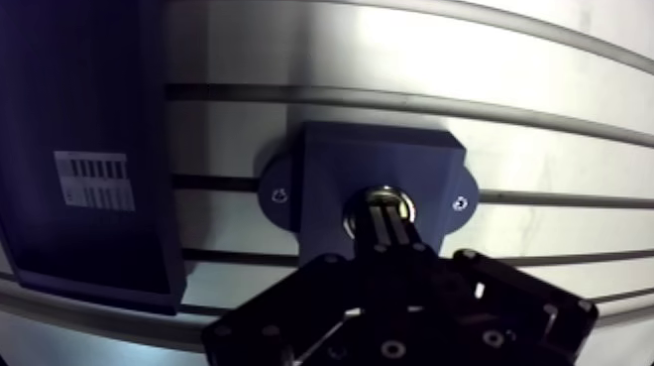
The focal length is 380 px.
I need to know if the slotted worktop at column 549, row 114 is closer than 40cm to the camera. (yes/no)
yes
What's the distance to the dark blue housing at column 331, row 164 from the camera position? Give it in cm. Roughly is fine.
17cm
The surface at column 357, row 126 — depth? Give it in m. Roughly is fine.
0.18m
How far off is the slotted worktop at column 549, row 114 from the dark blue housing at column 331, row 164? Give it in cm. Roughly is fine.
13cm
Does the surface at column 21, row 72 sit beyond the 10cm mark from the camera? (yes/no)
yes
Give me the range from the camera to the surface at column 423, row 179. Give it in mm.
174mm
